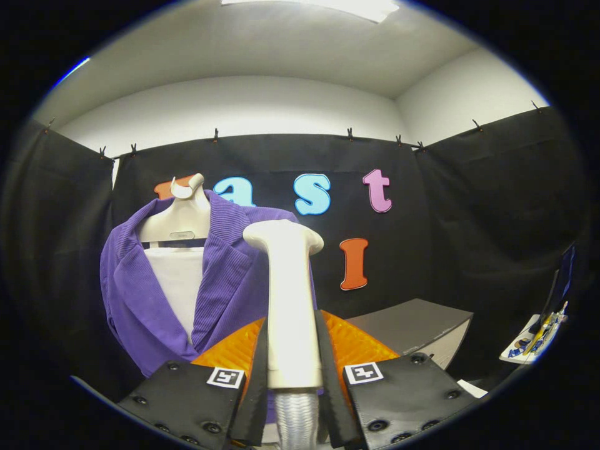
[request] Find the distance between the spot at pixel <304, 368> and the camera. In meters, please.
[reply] 0.078 m
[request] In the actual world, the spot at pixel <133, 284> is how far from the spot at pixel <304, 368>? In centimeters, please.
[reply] 34.6 cm
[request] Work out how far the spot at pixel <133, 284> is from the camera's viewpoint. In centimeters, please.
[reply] 25.6 cm
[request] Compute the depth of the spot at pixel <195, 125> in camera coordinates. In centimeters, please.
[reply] 133.8 cm
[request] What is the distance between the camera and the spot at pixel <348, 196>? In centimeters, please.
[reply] 110.9 cm
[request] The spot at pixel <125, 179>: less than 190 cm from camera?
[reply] yes
